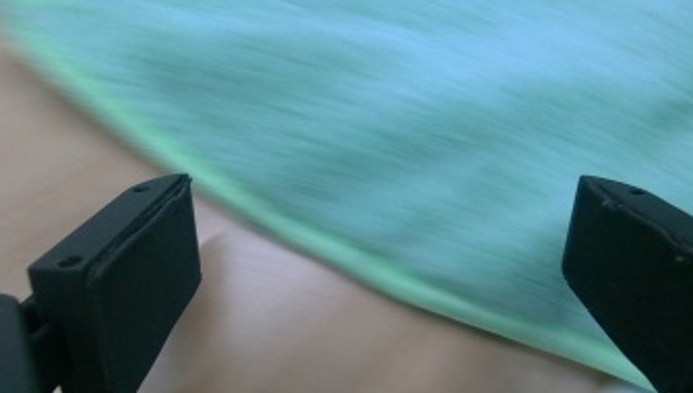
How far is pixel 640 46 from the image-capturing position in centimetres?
15.9

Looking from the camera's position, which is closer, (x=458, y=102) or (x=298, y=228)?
(x=298, y=228)

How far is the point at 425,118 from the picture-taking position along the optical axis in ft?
0.448

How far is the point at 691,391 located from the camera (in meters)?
0.069

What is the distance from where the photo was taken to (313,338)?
10.9 cm

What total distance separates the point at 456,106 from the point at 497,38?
0.110 feet

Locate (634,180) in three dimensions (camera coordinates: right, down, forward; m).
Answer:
(0.089, -0.005, 0.136)

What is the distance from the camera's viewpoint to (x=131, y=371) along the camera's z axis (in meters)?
0.071

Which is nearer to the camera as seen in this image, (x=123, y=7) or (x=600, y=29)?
(x=123, y=7)

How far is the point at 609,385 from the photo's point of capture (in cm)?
11.3

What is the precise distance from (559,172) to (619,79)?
0.047m

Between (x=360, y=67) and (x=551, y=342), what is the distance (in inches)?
3.78

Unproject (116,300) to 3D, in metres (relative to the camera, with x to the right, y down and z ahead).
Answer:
(-0.034, 0.016, 0.067)

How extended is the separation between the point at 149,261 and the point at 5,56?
9.6 centimetres

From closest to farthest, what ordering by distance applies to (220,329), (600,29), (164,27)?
(220,329) → (164,27) → (600,29)

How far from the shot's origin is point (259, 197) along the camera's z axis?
0.121 meters

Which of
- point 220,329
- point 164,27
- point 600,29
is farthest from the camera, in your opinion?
point 600,29

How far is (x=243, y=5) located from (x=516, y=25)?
0.303 ft

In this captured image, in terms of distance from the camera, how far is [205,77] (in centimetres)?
13.3

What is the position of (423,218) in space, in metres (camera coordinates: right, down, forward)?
(0.021, 0.006, 0.124)

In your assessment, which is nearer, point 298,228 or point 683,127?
point 298,228

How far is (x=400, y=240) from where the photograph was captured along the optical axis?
0.397 feet

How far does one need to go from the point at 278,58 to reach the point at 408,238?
6.8 centimetres
